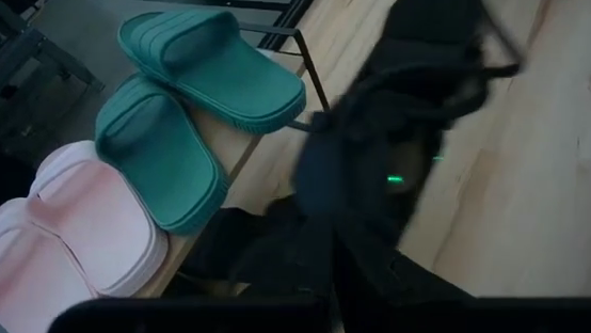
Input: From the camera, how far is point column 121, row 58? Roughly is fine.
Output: roughly 266 centimeters
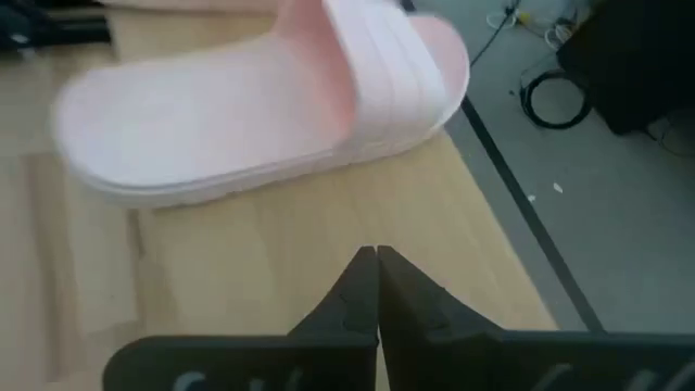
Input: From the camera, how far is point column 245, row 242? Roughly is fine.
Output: roughly 19 centimeters
